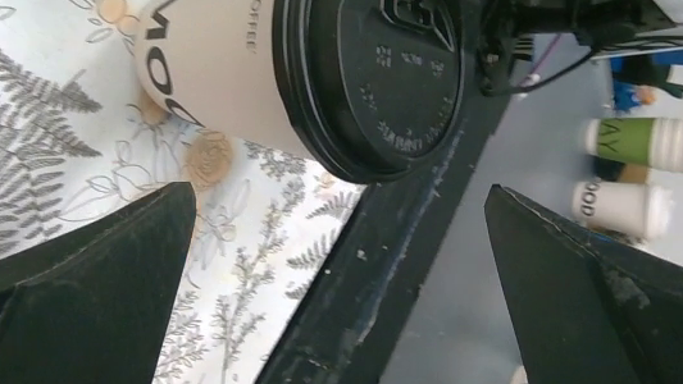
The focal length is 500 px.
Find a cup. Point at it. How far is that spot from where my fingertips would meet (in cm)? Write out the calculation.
Where the fingertips would meet: pixel (340, 196), depth: about 14.9 cm
Cup: pixel (634, 210), depth: about 74.7 cm
Forward = object depth - fingertip depth = 74.7 - 14.9 = 59.8 cm
Right of the fingertips: about 43.6 cm
Down from the fingertips: about 9.5 cm
Straight-line distance = sqrt(forward^2 + right^2 + down^2) = sqrt(59.8^2 + 43.6^2 + 9.5^2) = 74.6 cm
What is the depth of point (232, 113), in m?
0.170
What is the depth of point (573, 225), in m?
0.108
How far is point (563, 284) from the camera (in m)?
0.100
